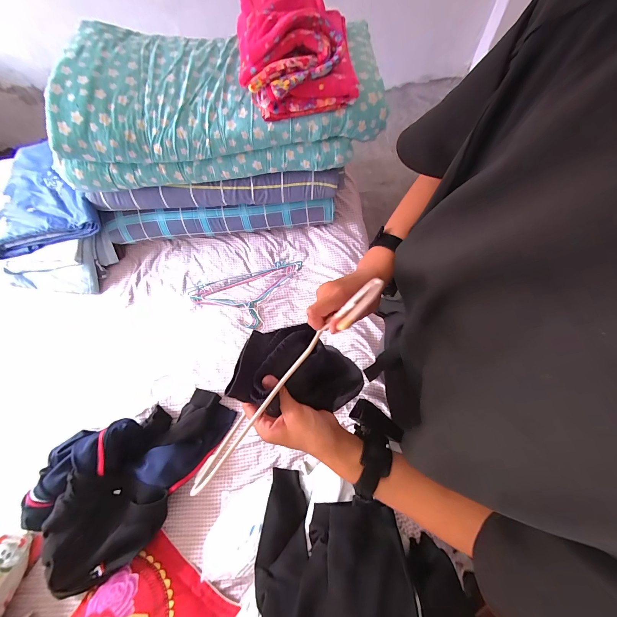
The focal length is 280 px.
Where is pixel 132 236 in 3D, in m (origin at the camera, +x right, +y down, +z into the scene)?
(-0.681, -0.279, 1.087)

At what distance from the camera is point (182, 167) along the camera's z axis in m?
0.853

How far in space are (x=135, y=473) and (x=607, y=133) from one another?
3.552ft

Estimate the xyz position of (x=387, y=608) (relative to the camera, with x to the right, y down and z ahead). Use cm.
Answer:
(16.7, 63.8, 59.9)

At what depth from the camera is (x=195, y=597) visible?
70.4cm

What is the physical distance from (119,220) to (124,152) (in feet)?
1.096

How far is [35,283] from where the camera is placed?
108.9 centimetres

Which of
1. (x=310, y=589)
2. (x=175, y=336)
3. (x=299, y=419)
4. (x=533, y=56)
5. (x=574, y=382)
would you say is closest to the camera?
(x=574, y=382)

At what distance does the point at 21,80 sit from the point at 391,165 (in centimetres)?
217.0

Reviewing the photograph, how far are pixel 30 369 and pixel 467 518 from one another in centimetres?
145.4

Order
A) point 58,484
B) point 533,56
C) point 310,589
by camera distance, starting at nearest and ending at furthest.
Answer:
point 533,56
point 310,589
point 58,484

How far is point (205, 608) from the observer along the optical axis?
2.252 feet

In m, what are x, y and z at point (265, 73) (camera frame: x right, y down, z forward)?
(-0.102, -0.564, 0.674)

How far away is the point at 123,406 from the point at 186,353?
0.260 meters

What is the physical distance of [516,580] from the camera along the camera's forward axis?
0.241 meters

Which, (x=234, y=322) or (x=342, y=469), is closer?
(x=342, y=469)

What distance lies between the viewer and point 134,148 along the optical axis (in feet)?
2.514

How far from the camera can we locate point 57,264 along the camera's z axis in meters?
1.057

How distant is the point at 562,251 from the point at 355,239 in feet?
3.201

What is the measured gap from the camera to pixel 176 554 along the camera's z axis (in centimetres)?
79.4

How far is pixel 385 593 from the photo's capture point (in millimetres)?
608

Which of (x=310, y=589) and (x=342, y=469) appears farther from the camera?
(x=310, y=589)
